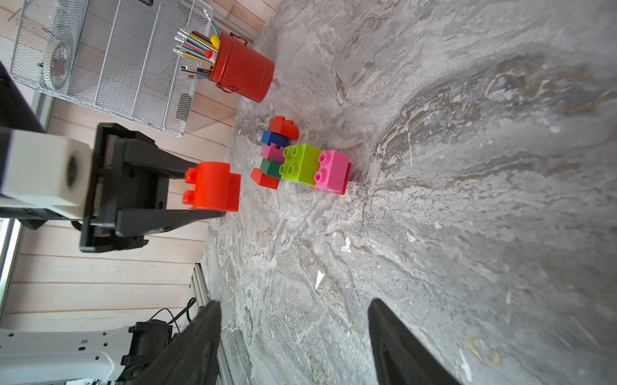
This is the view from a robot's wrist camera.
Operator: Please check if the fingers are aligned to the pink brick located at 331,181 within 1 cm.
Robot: No
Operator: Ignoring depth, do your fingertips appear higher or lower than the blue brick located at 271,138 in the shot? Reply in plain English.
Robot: In the shot, the fingertips appear lower than the blue brick located at 271,138.
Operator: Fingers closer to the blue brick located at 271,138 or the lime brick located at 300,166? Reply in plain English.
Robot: Between the lime brick located at 300,166 and the blue brick located at 271,138, my fingertips are closest to the lime brick.
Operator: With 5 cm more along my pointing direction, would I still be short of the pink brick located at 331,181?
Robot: Yes
